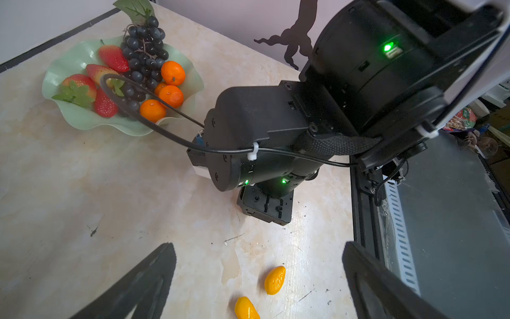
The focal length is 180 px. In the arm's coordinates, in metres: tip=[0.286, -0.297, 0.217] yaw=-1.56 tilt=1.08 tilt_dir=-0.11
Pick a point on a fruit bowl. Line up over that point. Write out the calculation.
Fruit bowl: at (71, 115)
Spot straight below the gripper: (222, 272)
Error right in the picture ≈ -0.238 m
Error up in the picture ≈ 0.172 m
Picture right, in the arm's axes = (cos(yaw), sin(yaw)) = (cos(-1.56), sin(-1.56)) = (0.011, -1.000)
Picture up, in the arm's axes = (-sin(yaw), cos(yaw)) = (1.000, 0.011)
Move = error right * picture right + error up * picture up = -0.238 * (0.011, -1.000) + 0.172 * (1.000, 0.011) = (0.169, 0.240) m
Target = tip + move = (0.286, -0.297) + (0.169, 0.240) = (0.455, -0.057) m
Length of the move = sqrt(0.169^2 + 0.240^2) = 0.294 m
Lined up to begin with (within 0.02 m)? 0.294 >= 0.02, so no
